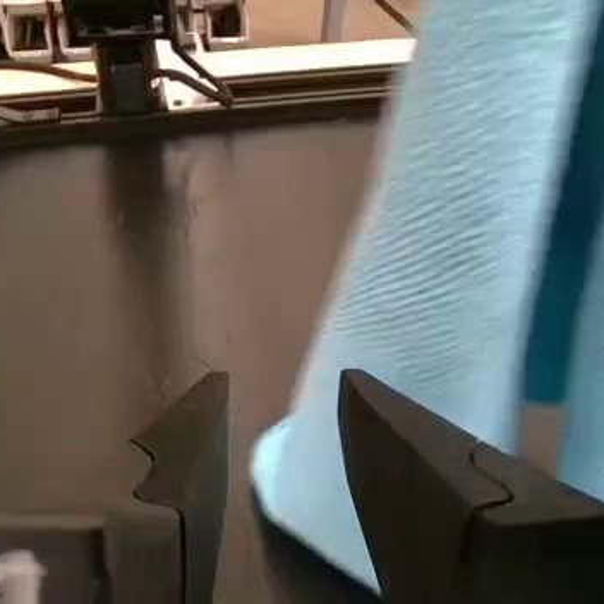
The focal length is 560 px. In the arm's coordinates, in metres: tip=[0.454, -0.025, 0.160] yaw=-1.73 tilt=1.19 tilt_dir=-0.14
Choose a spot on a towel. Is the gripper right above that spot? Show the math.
Towel: pixel (520, 244)
Going straight down, the gripper lands: below the picture
Error right in the picture ≈ 0.075 m
Error up in the picture ≈ 0.064 m
Picture right, in the arm's axes = (cos(yaw), sin(yaw)) = (cos(-1.73), sin(-1.73)) = (-0.159, -0.987)
Picture up, in the arm's axes = (-sin(yaw), cos(yaw)) = (0.987, -0.159)
Move = error right · picture right + error up · picture up = 0.075 · (-0.159, -0.987) + 0.064 · (0.987, -0.159) = (0.051, -0.084) m
Target = tip + move = (0.454, -0.025) + (0.051, -0.084) = (0.505, -0.109) m
Distance to move = √(0.051² + (-0.084)²) = 0.098 m
Lined up (within 0.02 m)? 0.098 ≥ 0.02, so no
